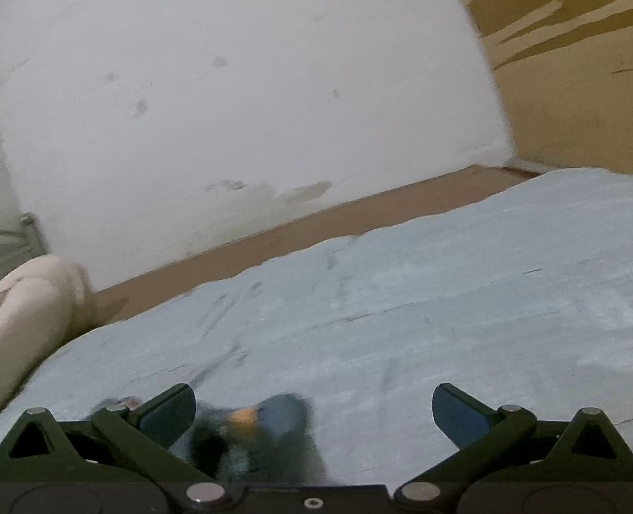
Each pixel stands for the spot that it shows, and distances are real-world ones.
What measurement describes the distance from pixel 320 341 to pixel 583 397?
0.724 ft

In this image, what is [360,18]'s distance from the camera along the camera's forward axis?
1.14 m

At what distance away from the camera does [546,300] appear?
0.808 ft

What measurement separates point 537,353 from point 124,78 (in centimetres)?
167.1

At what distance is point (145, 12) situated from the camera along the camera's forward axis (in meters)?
1.19

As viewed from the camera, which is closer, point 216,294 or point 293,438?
point 293,438

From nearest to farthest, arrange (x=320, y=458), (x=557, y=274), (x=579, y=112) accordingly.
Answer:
(x=320, y=458), (x=557, y=274), (x=579, y=112)

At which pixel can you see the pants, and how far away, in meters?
(256,431), 0.207 meters

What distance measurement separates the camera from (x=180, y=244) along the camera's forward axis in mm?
1486

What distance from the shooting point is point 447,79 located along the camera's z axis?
117.4cm

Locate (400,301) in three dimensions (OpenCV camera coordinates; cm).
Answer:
(7.8, 4.1, 33.5)

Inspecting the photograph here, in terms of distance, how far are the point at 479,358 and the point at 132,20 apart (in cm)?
173.2

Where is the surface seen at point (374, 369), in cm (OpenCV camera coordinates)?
(4.1, 7.9, 24.9)

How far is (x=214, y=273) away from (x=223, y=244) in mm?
434

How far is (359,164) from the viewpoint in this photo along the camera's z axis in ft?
4.31

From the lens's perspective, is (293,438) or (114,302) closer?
(293,438)

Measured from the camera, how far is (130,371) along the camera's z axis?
0.41m

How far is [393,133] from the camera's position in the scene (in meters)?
1.26
